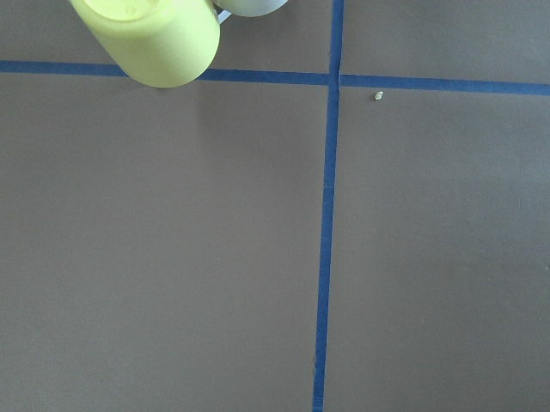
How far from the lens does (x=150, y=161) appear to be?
0.350m

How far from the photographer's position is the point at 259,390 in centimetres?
37.3

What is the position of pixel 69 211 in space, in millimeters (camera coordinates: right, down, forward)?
(-182, 3, 353)

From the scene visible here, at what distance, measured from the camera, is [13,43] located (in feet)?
1.107

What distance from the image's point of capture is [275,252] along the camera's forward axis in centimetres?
36.0

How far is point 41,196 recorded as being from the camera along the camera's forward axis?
1.151 ft

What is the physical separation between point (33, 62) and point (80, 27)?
0.164 feet

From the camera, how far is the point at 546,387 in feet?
1.236

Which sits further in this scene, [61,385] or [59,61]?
[61,385]

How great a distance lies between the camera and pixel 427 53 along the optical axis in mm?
344

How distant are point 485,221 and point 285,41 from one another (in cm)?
23.9

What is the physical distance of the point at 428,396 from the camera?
376 mm

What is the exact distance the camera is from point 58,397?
37.0 cm

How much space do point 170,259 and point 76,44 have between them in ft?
0.660

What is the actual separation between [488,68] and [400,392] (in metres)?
0.304

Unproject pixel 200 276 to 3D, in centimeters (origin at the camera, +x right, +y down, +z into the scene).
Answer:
(-6.7, 6.2, 36.1)

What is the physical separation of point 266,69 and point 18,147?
22.6 centimetres

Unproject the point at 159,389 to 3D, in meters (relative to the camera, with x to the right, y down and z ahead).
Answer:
(-0.108, 0.168, 0.371)

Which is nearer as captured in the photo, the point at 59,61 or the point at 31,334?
the point at 59,61

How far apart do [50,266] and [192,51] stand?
0.797 ft
